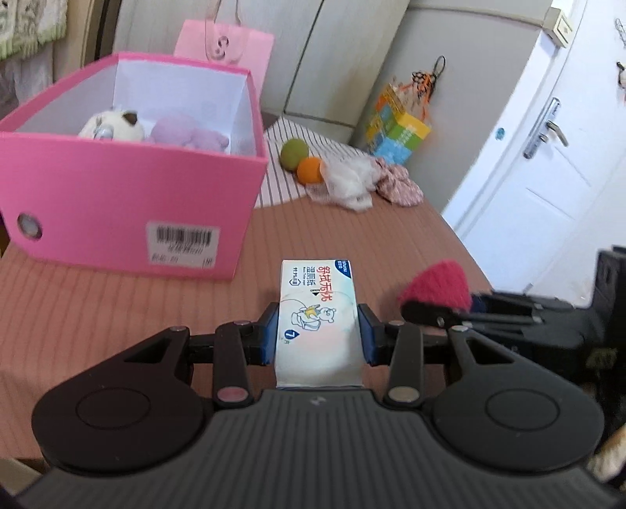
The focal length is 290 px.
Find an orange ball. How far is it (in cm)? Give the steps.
Position in the image: (310, 170)
Opposite edges: (295, 172), (320, 170)
Apparent size = √((320 − 295)² + (172 − 170)²) = 25 px
True size ≈ 3.2 cm
Depth = focal length × true size / apparent size = 290 × 3.2 / 25 = 37.1 cm
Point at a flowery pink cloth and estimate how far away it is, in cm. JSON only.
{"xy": [399, 184], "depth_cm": 43.2}
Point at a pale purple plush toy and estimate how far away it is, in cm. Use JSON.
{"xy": [188, 133], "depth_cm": 30.9}
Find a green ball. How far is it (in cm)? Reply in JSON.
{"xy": [294, 154], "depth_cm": 37.9}
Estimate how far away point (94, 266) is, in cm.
17.4
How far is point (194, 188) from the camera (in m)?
0.154
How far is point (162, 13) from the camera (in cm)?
63.2
